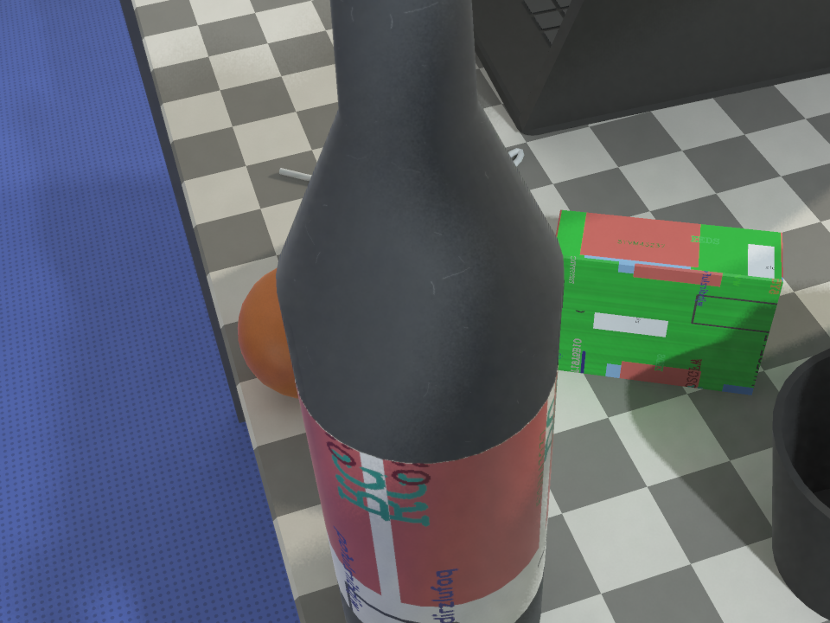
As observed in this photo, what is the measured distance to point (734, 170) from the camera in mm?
588

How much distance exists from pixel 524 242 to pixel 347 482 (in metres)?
0.091

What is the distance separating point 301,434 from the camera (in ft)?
1.584

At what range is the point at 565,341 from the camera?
484 millimetres

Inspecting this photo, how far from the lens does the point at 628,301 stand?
1.499ft

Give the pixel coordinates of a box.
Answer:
(667, 299)

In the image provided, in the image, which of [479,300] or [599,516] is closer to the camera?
[479,300]

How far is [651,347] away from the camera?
1.557 feet

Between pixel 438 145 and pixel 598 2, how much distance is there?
0.264m

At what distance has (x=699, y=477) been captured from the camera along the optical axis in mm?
457

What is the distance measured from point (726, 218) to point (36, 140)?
1.479 metres

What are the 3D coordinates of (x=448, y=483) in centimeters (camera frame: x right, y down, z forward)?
(0.9, 4.7, 29.5)

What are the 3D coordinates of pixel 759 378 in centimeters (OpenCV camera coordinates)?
(15.5, 3.0, 49.1)

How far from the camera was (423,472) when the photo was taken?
291 millimetres

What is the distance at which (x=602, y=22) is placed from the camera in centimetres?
49.5

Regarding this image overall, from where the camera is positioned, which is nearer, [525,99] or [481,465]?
[481,465]

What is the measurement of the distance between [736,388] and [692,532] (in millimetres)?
76

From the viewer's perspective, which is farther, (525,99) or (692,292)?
(525,99)
